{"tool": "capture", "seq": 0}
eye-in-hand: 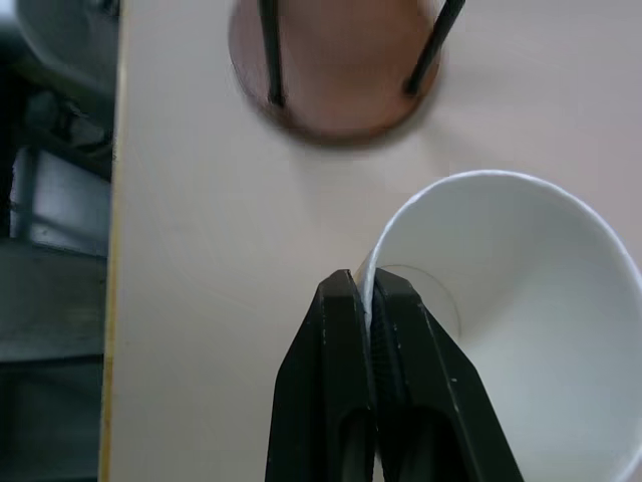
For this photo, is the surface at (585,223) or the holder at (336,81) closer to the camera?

The surface at (585,223)

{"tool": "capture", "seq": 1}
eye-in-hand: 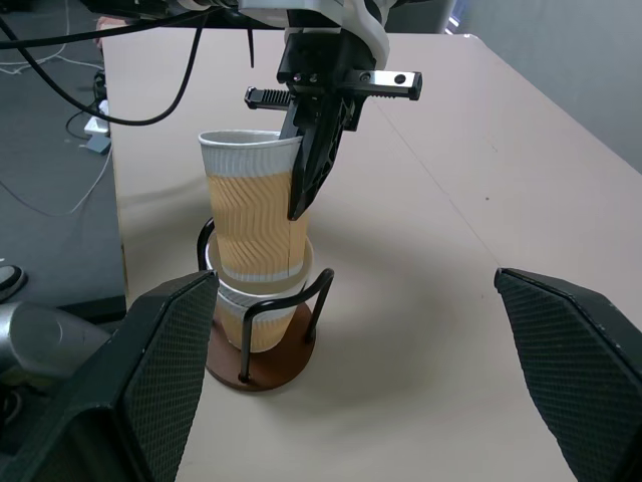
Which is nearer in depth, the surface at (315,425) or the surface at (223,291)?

The surface at (223,291)

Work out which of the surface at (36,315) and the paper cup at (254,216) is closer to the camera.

The paper cup at (254,216)

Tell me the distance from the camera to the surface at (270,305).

243 mm

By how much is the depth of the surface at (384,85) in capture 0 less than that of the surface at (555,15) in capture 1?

616 mm

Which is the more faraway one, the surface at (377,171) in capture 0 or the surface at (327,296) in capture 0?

The surface at (377,171) in capture 0

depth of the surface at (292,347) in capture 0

69 mm

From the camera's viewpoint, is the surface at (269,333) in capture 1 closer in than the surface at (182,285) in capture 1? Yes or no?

No

